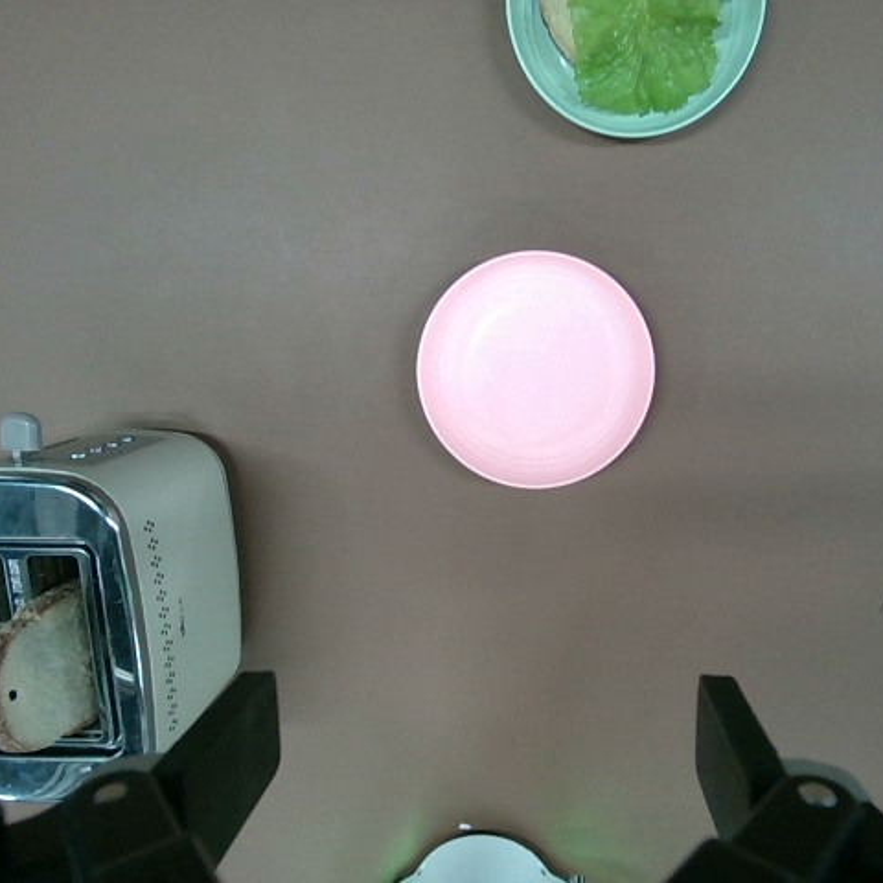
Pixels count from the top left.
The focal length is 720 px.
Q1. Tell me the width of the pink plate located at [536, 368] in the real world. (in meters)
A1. 0.196 meters

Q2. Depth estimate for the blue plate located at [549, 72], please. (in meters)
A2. 0.563 meters

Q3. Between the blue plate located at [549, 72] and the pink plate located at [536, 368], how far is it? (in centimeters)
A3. 23.5 centimeters

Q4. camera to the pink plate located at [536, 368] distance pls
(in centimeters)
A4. 60.9 centimeters

